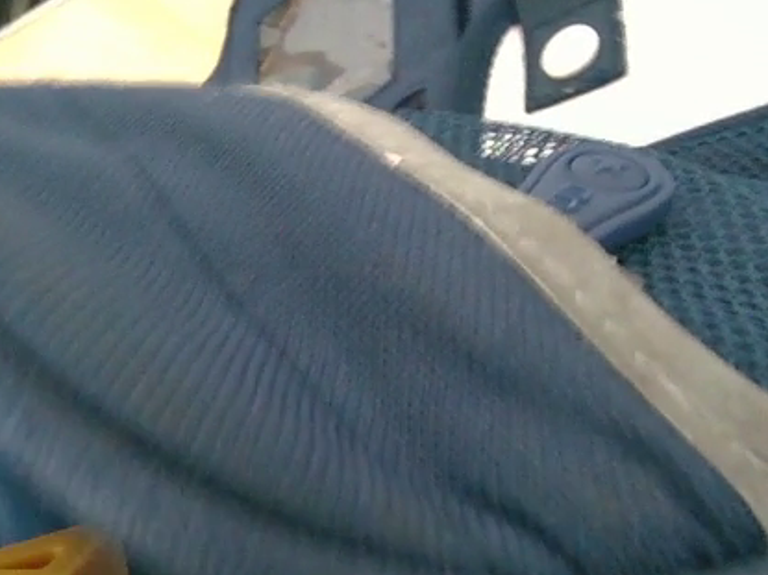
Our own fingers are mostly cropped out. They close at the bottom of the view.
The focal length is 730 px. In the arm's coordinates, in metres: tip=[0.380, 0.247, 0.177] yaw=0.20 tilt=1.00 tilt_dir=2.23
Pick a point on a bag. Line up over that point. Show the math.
Bag: pixel (213, 363)
Where the gripper would land: (339, 561)
Offset right in the image ≈ 0.010 m (measured in the arm's xy plane; from this camera angle, the point appears left of the landing spot)
Offset up in the image ≈ 0.016 m
Image right, in the arm's axes = (cos(yaw), sin(yaw)) = (cos(0.20), sin(0.20)) = (0.980, 0.199)
Image up, in the arm's axes = (-sin(yaw), cos(yaw)) = (-0.199, 0.980)
Move = offset right × image right + offset up × image up = 0.010 × (0.980, 0.199) + 0.016 × (-0.199, 0.980) = (0.007, 0.018) m
Target = tip + move = (0.380, 0.247) + (0.007, 0.018) = (0.387, 0.265) m
Distance to move = √(0.007² + 0.018²) = 0.019 m
Lined up before the move (within 0.02 m)? 0.019 < 0.02, so yes
